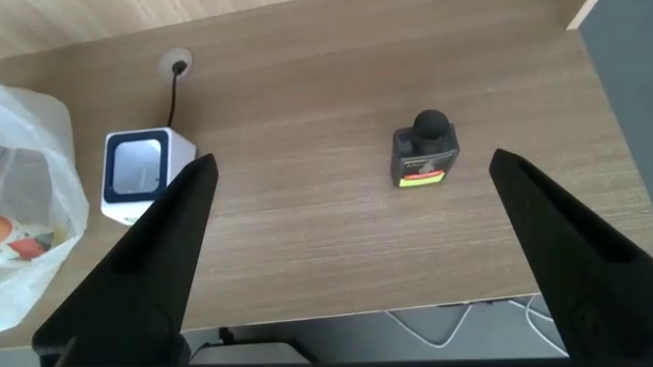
At what distance from the camera does the spot at (70, 212) appear (centimeters)? Just the number.

45.4

Which has the larger depth value, the spot at (472, 11) or the spot at (523, 342)?

spot at (523, 342)

what is distance between the spot at (523, 342) and the spot at (623, 167)
Give it in centimeters. Just the number.

75.8

closer one? the spot at (198, 19) / the spot at (284, 264)

spot at (284, 264)

The spot at (472, 11) and the spot at (198, 19): distance (centimeters)? Just the number.

42.5

